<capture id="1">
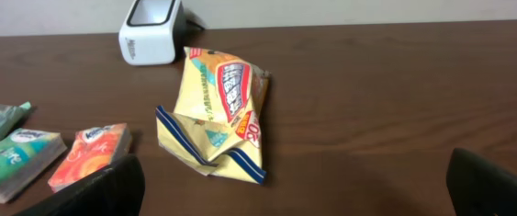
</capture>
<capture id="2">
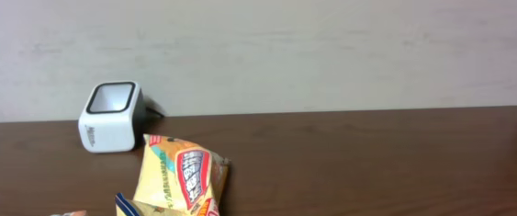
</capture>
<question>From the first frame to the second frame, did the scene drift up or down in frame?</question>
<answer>down</answer>
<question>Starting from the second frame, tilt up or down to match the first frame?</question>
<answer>down</answer>
